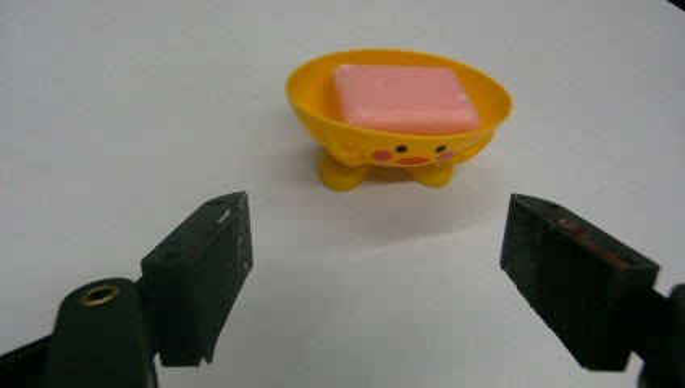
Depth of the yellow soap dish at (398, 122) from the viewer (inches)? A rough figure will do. The depth is 7 inches.
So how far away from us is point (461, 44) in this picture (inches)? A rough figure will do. I'd estimate 13 inches.
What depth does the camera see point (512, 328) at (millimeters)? Roughly 179 millimeters from the viewpoint.
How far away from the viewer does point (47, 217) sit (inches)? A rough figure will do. It's about 7 inches away.
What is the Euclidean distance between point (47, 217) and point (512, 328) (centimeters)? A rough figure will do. Estimated: 24 centimeters.
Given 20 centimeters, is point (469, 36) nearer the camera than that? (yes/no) no
